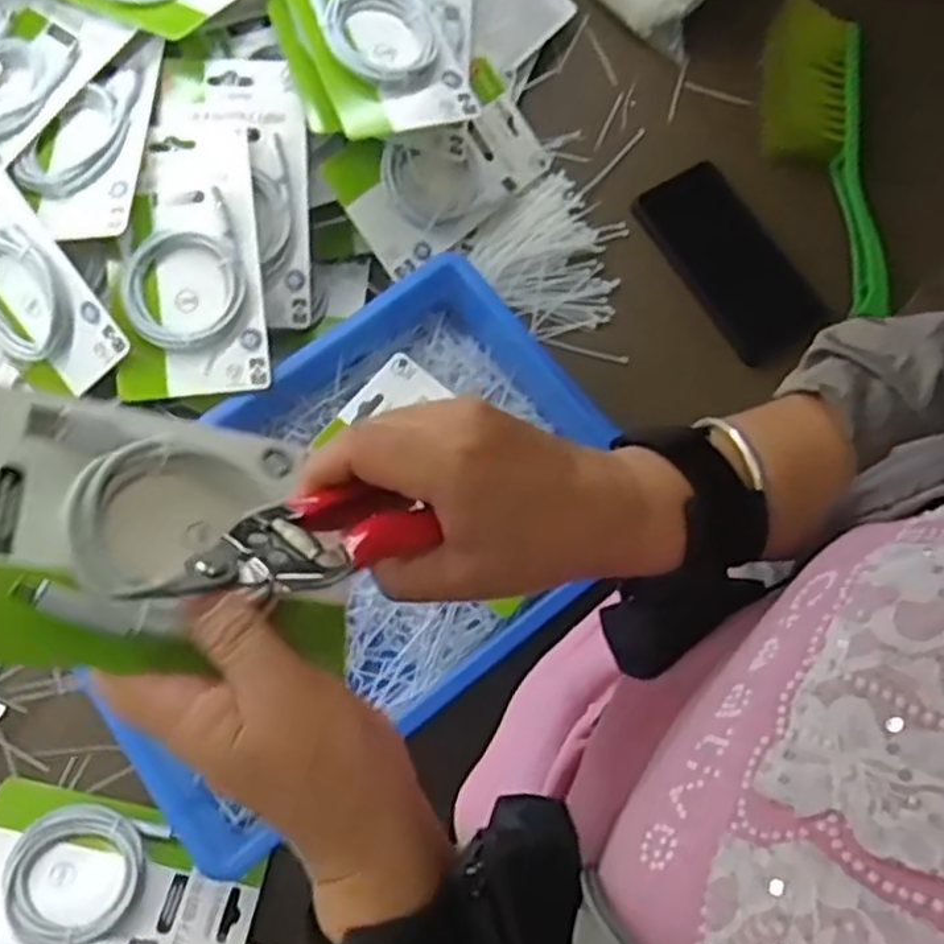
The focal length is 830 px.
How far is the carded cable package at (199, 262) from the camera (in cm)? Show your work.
Edges: (173, 142), (197, 399)
Real size across the view ≈ 17.0 cm
Size in the image = √((197 - 173)² + (399 - 142)²) = 258 px
Depth = focal length · real size / size in the image = 830 · 17.0 / 258 = 54.7 cm
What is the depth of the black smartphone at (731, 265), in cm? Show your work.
Edges: (668, 179), (798, 351)
Real size across the view ≈ 17.2 cm
Size in the image = √((798 - 668)² + (351 - 179)²) = 216 px
Depth = focal length · real size / size in the image = 830 · 17.2 / 216 = 66.1 cm
